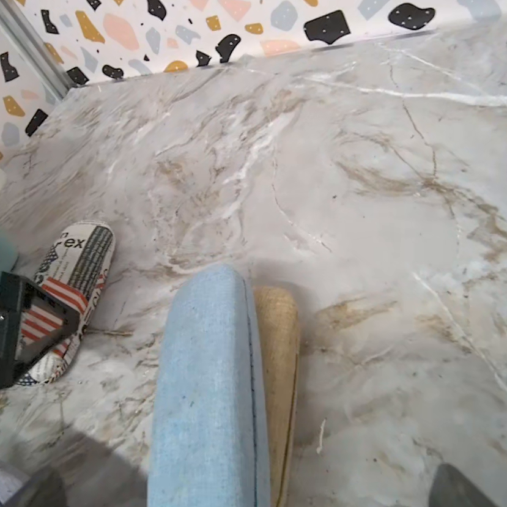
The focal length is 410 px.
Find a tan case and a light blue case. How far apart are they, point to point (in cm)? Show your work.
Tan case: pixel (279, 348), depth ~ 24.9 cm
Light blue case: pixel (210, 430), depth ~ 19.6 cm
Difference in the image plane ~ 4.5 cm
Depth difference = 24.9 - 19.6 = 5.3 cm
Straight-line distance = sqrt(difference in the image plane**2 + depth difference**2) = sqrt(4.5**2 + 5.3**2) = 7.0 cm
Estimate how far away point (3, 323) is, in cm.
25.1
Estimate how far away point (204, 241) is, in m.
0.38
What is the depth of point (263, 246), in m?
0.34
